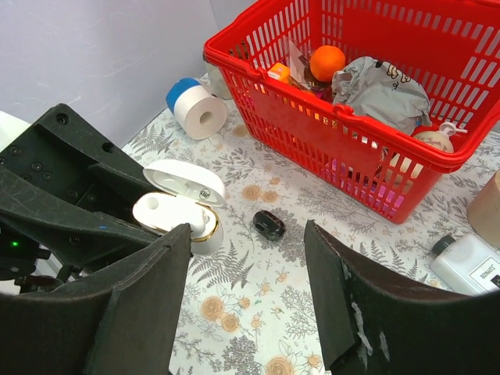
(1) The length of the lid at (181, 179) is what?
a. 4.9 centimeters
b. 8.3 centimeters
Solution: a. 4.9 centimeters
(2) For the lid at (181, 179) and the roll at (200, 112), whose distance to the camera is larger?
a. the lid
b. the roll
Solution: b. the roll
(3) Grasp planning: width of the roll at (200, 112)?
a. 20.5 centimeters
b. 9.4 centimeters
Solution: b. 9.4 centimeters
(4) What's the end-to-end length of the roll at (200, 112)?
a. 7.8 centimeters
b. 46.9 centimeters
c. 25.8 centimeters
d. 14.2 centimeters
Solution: d. 14.2 centimeters
